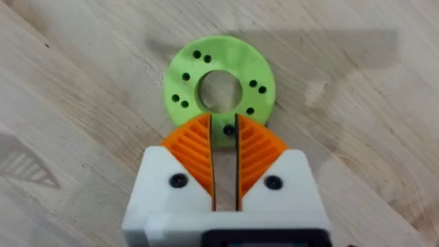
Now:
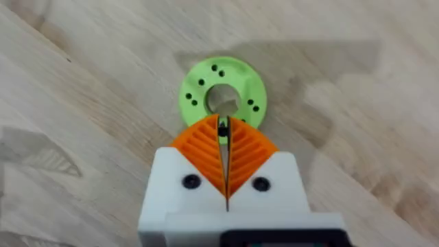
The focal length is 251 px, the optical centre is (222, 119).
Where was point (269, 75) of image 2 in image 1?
[297, 77]
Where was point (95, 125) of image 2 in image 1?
[78, 128]
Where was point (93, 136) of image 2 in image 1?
[75, 141]
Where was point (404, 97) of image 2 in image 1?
out of view
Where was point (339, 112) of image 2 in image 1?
[380, 126]
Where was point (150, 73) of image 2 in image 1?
[149, 67]
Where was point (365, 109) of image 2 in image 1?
[413, 124]
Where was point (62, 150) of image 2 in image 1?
[37, 156]
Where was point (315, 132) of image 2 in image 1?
[350, 149]
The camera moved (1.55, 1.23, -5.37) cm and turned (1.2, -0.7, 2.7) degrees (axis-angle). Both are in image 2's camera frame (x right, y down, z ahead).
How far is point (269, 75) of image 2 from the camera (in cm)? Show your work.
Same point in image 1: (297, 77)
Lens distortion: small
Corrected for the turn = (297, 77) rotated by (-1.2, 0.7, -2.7) degrees = (298, 79)
Shift in x = 298 - 269 = 29 px
Pixels from centre = 298 - 222 = 76 px
Depth = (focal length * move right - pixels from centre * move ahead) / shift = (251 * 1.55 - 76 * (-5.37)) / 29 = (389.05 - (-408.12)) / 29 = 797.17 / 29 = 27.5 cm
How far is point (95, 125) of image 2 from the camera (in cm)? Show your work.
Same point in image 1: (78, 128)
Lens distortion: small
Corrected for the turn = (78, 128) rotated by (-1.2, 0.7, -2.7) degrees = (83, 140)
Shift in y = 140 - 125 = 15 px
Pixels from centre = 140 - 119 = 21 px
Depth = (focal length * move down - pixels from centre * move ahead) / shift = (251 * 1.23 - 21 * (-5.37)) / 15 = (308.73 - (-112.77)) / 15 = 421.5 / 15 = 28.1 cm
